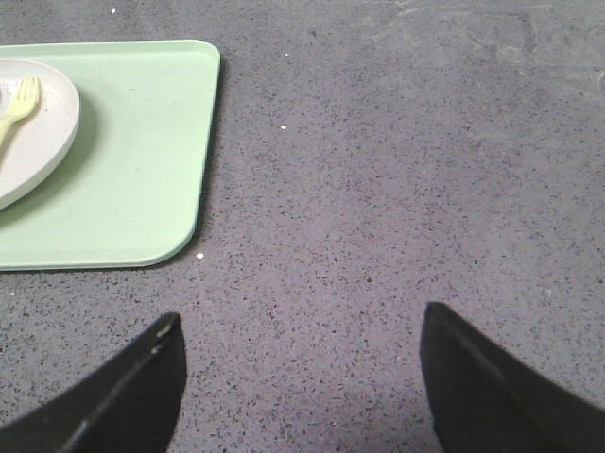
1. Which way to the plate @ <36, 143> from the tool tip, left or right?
left
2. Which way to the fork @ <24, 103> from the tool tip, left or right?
left
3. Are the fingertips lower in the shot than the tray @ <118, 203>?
yes
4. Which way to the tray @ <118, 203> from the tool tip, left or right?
left
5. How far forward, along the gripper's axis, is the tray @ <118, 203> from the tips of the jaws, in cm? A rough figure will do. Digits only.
24
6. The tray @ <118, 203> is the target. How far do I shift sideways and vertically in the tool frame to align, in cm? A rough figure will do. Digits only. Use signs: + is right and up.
[-14, -4]
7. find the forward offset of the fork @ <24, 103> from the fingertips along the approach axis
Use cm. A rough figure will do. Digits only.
33
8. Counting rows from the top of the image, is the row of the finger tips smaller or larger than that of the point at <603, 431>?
smaller
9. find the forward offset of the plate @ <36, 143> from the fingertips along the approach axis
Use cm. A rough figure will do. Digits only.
29
